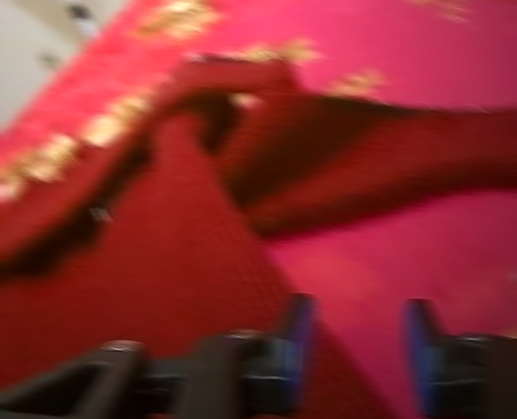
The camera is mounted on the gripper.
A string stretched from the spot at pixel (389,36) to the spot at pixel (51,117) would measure 608 mm.
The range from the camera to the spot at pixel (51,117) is 910 mm.
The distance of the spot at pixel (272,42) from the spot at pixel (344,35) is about 114 mm.
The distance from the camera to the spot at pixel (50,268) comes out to 464 mm.
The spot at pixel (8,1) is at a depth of 2012 mm.
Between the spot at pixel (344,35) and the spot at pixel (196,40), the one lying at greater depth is the spot at pixel (196,40).
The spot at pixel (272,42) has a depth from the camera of 690 mm.
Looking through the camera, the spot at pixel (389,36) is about 555 mm away.
